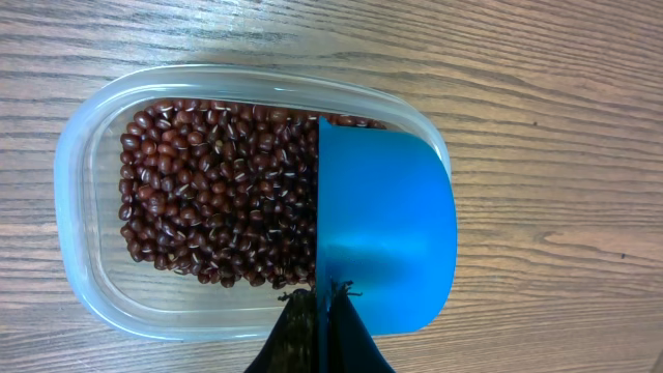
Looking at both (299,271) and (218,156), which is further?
(299,271)

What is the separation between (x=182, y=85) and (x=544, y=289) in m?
0.349

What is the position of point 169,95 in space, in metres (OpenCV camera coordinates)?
(-0.057, -0.032, 0.119)

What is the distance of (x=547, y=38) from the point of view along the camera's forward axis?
228 millimetres

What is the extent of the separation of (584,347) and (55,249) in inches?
19.36

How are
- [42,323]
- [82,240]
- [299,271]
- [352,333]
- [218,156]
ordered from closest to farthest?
[352,333] < [82,240] < [218,156] < [299,271] < [42,323]

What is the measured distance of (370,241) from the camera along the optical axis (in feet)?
0.358

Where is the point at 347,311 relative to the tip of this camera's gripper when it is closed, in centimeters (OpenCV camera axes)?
(0.5, -0.5, -1.7)

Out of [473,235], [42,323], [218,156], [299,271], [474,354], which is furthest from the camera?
[474,354]

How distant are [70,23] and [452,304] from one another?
1.048 ft

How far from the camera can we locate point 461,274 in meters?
0.280

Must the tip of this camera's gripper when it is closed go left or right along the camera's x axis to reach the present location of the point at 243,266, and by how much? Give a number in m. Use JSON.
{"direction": "left", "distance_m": 0.043}

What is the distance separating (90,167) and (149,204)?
31 millimetres

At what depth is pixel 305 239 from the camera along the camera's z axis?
0.176 meters

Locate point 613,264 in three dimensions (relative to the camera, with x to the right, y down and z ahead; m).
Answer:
(0.283, 0.079, 0.330)

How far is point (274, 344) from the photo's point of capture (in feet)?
0.207

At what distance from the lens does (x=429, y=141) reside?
0.481 feet

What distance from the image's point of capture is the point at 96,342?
8.51 inches

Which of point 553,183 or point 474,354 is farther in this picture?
point 474,354

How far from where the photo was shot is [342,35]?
193 millimetres

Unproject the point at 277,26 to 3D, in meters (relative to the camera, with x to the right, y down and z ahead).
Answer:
(-0.028, -0.086, 0.183)

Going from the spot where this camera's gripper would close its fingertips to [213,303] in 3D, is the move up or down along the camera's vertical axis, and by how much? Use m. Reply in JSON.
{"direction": "down", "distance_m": 0.046}

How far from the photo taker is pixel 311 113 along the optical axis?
15.5cm

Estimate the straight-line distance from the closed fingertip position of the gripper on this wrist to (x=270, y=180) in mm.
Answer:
81

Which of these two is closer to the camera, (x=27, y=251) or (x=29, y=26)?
(x=29, y=26)

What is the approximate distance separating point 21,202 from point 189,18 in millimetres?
133

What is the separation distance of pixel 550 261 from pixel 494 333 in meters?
0.085
